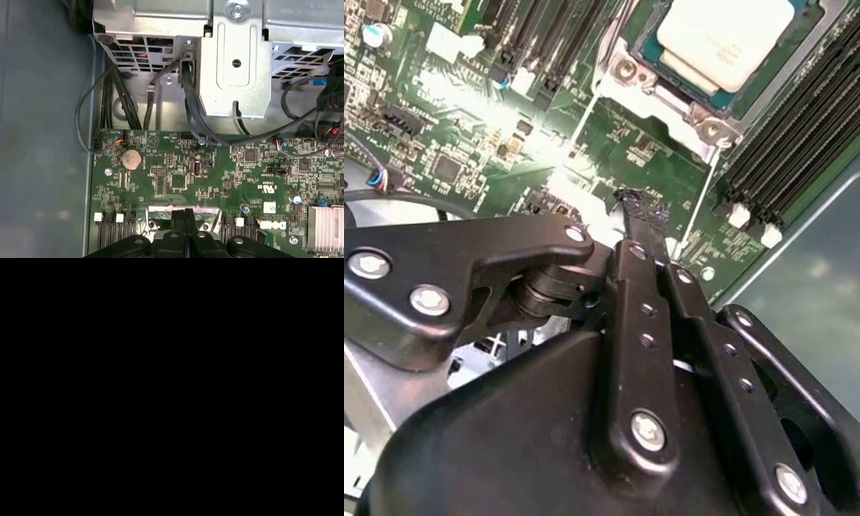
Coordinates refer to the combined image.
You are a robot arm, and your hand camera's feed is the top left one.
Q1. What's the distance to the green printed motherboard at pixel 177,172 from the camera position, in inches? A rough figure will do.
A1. 9 inches.

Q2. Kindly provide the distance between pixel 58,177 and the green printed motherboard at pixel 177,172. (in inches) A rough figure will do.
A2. 4 inches.

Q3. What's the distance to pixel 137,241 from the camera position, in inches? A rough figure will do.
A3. 4 inches.

